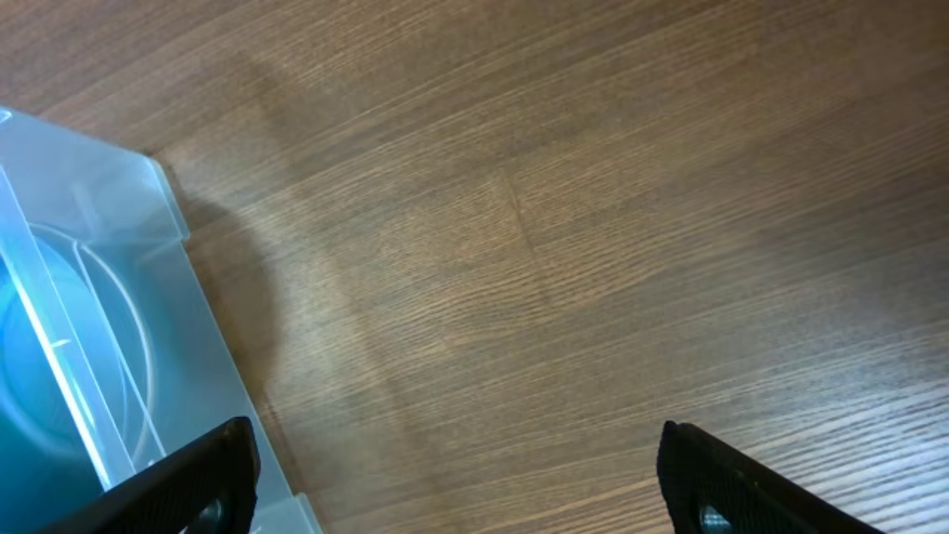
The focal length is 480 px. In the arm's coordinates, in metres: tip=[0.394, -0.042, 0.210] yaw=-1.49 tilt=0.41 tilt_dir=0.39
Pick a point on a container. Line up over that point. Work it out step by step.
Container: at (120, 378)
Going straight down, the gripper lands at: (517, 307)
Offset right in the picture ≈ -0.196 m
Offset up in the picture ≈ -0.029 m
Picture right, in the arm's axes = (cos(yaw), sin(yaw)) = (cos(-1.49), sin(-1.49)) = (0.081, -0.997)
Picture up, in the arm's axes = (-sin(yaw), cos(yaw)) = (0.997, 0.081)
Move = offset right · picture right + offset up · picture up = -0.196 · (0.081, -0.997) + (-0.029) · (0.997, 0.081) = (-0.045, 0.193) m
New position = tip + move = (0.394, -0.042) + (-0.045, 0.193) = (0.349, 0.151) m
Length of the move = √((-0.045)² + 0.193²) = 0.198 m
Already lined up (within 0.02 m)? 0.198 ≥ 0.02, so no
